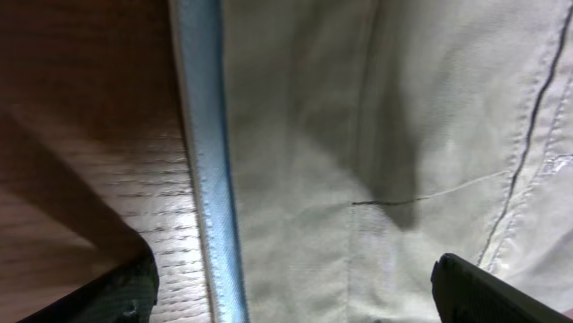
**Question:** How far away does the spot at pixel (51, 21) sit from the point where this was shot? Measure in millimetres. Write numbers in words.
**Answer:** Sixty-six millimetres

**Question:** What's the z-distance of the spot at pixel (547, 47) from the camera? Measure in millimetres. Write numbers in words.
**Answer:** One hundred two millimetres

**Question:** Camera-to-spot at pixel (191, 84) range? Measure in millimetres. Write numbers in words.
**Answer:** Seventy-seven millimetres

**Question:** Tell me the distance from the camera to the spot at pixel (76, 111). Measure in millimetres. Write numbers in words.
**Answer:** Seventy-four millimetres

